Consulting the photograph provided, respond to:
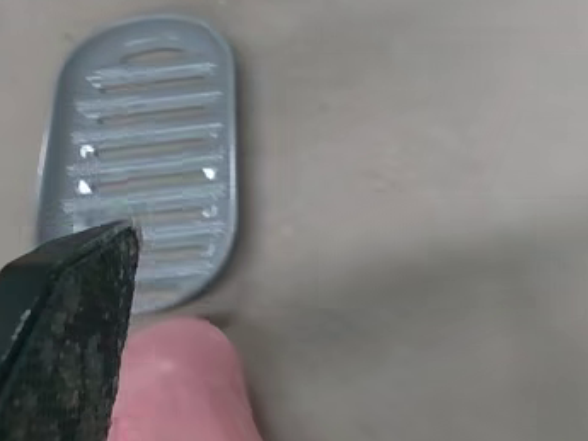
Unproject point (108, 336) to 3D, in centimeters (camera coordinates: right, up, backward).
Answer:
(-2.3, -1.4, -8.6)

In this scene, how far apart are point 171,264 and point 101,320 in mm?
88

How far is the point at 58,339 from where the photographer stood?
0.072m

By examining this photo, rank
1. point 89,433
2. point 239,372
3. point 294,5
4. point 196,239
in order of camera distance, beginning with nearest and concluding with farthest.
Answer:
1. point 89,433
2. point 239,372
3. point 196,239
4. point 294,5

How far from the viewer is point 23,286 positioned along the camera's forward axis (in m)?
0.072

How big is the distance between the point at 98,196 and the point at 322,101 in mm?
68

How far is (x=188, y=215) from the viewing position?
7.02 inches

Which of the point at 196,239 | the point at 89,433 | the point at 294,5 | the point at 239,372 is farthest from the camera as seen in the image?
the point at 294,5

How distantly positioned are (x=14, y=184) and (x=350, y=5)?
0.370ft

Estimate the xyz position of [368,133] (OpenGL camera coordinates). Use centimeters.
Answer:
(2.1, 2.4, -18.4)

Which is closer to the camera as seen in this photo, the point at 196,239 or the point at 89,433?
the point at 89,433

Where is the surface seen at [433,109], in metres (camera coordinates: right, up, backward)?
(0.039, 0.031, -0.185)

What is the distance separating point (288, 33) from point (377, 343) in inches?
3.96

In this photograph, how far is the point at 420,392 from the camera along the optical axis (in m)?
0.149

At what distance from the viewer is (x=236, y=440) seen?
0.134 metres

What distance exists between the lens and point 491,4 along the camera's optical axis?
0.657ft

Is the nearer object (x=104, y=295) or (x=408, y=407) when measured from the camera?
(x=104, y=295)

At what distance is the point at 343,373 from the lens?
0.155 metres

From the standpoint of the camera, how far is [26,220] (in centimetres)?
18.2

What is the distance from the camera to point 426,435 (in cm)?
14.5

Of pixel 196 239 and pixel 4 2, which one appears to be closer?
pixel 196 239

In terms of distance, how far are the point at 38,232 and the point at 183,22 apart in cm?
7.9
